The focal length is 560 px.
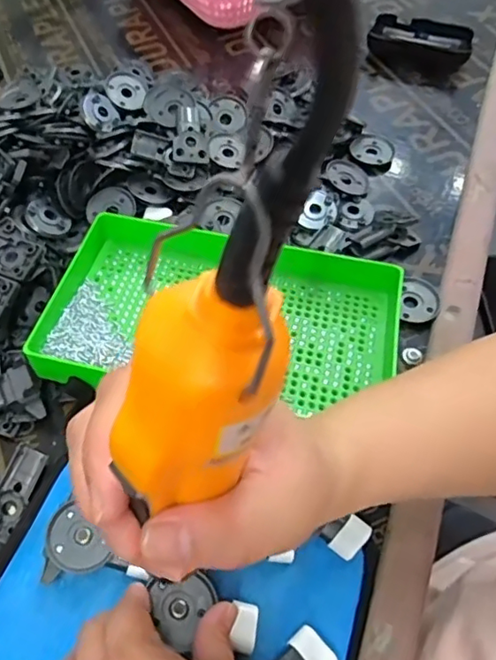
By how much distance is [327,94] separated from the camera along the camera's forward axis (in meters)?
0.598

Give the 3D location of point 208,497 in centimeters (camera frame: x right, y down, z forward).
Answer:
(-1.2, 5.0, 16.8)

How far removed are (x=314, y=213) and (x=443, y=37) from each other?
12.02 inches

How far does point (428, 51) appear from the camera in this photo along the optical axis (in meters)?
0.636

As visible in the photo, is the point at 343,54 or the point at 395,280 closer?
the point at 395,280

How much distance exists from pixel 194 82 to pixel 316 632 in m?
0.537

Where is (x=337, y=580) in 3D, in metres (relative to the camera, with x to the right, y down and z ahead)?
(0.052, 0.149, 0.348)

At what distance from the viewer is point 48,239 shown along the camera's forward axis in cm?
45.5

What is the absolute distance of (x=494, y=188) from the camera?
527 millimetres

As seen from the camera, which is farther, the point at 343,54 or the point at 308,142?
the point at 343,54

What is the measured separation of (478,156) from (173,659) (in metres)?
0.487

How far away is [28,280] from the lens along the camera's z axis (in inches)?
16.31

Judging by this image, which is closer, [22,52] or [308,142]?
[308,142]

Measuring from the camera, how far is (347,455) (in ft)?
0.794

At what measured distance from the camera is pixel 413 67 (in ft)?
2.068

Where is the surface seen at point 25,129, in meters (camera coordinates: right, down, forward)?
(-0.203, -0.183, 0.493)

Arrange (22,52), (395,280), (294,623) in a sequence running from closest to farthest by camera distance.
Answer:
1. (294,623)
2. (395,280)
3. (22,52)

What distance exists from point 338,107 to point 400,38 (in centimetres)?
14.0

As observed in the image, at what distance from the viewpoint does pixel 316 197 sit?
50.5 centimetres

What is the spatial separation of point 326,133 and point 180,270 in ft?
0.700

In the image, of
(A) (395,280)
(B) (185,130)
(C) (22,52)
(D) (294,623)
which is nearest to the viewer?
(D) (294,623)

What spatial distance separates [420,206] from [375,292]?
0.128 m

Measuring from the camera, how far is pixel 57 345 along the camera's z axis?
0.391m
